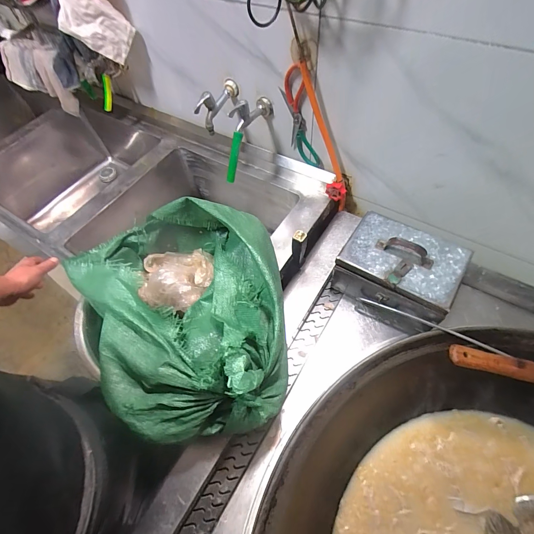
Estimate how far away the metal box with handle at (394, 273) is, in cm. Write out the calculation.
Opposite edges: (337, 255), (453, 302)
True size ≈ 29.7 cm
Size in pixels = √((453 − 337)² + (302 − 255)²) = 125 px
Focal length ≈ 290 px
Depth = focal length × true size / size in pixels = 290 × 29.7 / 125 = 68.9 cm
